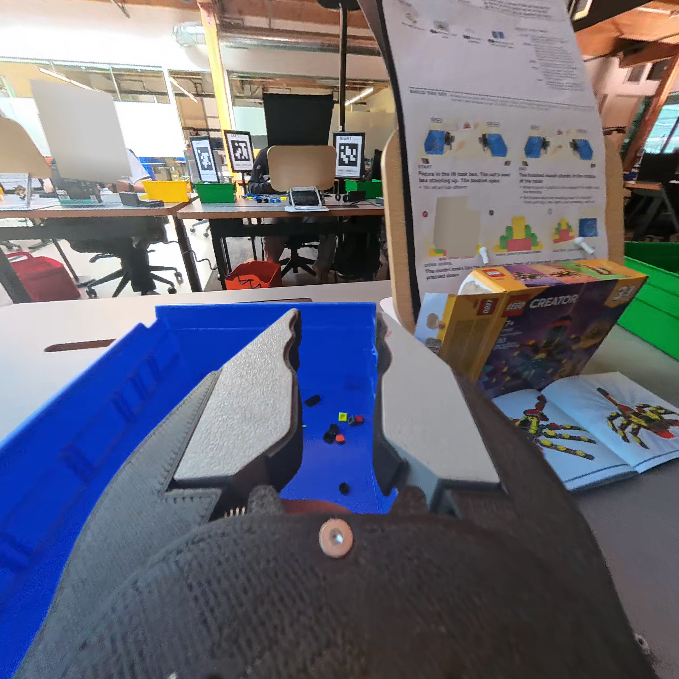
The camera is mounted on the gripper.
Input: Depth of the blue bin at 110,396 from the viewer, in mm?
Output: ~204 mm
Input: Tell me how far into the scene the spot at pixel 105,249 sits, measured from the camera. Use mm.
Output: ~1853 mm
Input: The spot at pixel 257,307 or the spot at pixel 540,644: which one is farther away from the camera?
Output: the spot at pixel 257,307
Input: Please compare the spot at pixel 598,262 and the spot at pixel 23,161 and say which is nearer to the camera.
Output: the spot at pixel 598,262
Input: How far does the spot at pixel 198,167 lie from the point of view of this shot, in mm?
Output: ~2227 mm
Input: For this image, is the spot at pixel 672,470 less than 100 mm away from the camera?
Output: no
Input: Please compute the straight-line distance between the spot at pixel 23,161 and the blue bin at 110,396. Use mm.
Output: ~1875 mm
Input: How far off is the spot at pixel 540,644 from the spot at pixel 198,167, in mm?
Output: ~2824 mm
